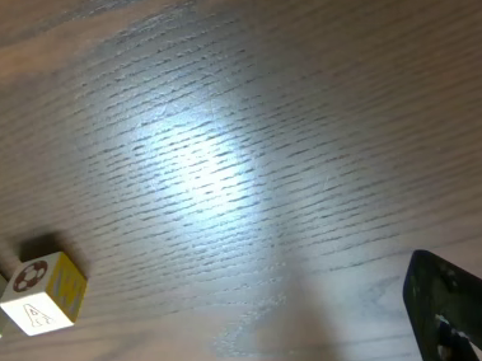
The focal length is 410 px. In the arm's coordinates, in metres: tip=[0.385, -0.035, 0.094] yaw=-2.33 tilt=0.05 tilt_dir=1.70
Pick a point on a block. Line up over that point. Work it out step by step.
Block: pixel (41, 299)
Where the gripper would land: (200, 109)
Offset right in the picture ≈ -0.081 m
Offset up in the picture ≈ -0.099 m
Picture right, in the arm's axes = (cos(yaw), sin(yaw)) = (cos(-2.33), sin(-2.33)) = (-0.688, -0.725)
Picture up, in the arm's axes = (-sin(yaw), cos(yaw)) = (0.725, -0.688)
Move = offset right × picture right + offset up × picture up = -0.081 × (-0.688, -0.725) + (-0.099) × (0.725, -0.688) = (-0.016, 0.127) m
New position = tip + move = (0.385, -0.035) + (-0.016, 0.127) = (0.369, 0.092) m
Distance to move = √((-0.016)² + 0.127²) = 0.128 m
Lined up before the move (within 0.02 m)? 0.128 ≥ 0.02, so no
